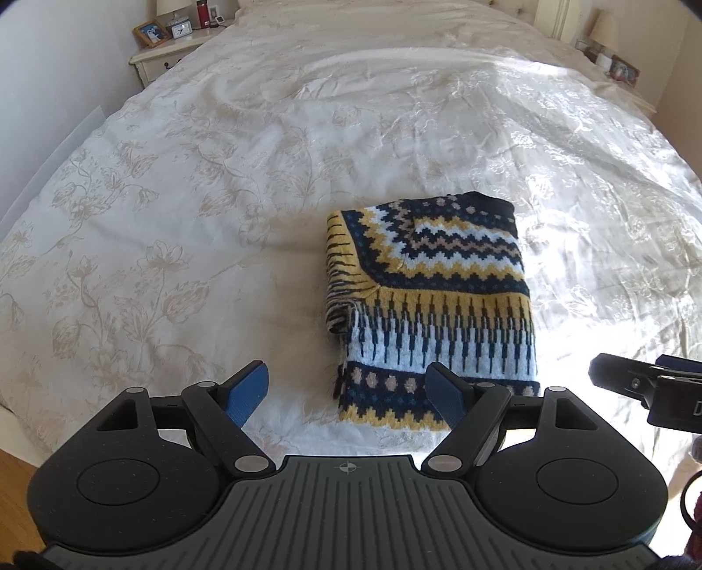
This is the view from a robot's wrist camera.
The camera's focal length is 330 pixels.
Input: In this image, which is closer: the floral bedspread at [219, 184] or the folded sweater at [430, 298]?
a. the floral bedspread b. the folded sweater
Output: b. the folded sweater
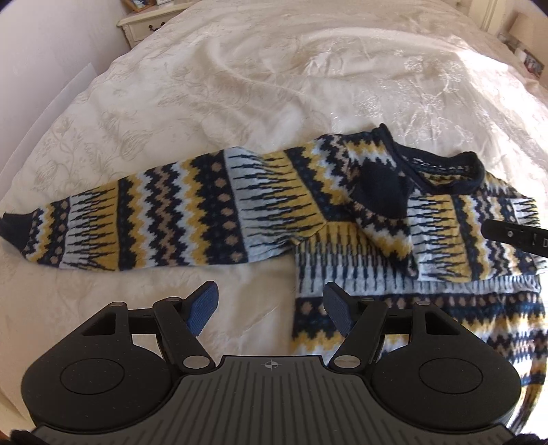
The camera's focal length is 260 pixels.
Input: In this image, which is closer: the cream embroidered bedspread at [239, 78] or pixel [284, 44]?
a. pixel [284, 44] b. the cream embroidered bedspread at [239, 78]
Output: b. the cream embroidered bedspread at [239, 78]
